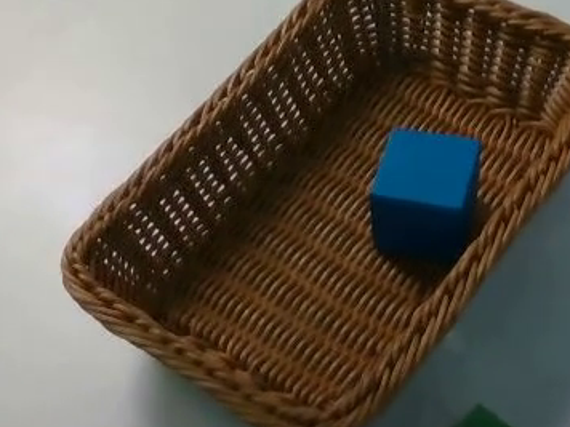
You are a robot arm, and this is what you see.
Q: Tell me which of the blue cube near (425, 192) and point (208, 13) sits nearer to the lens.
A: the blue cube near (425, 192)
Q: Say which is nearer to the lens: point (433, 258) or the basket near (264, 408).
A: the basket near (264, 408)
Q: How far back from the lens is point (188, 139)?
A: 55.8 centimeters
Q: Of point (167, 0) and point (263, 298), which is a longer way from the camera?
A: point (167, 0)
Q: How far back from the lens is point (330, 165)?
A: 60.9 centimeters
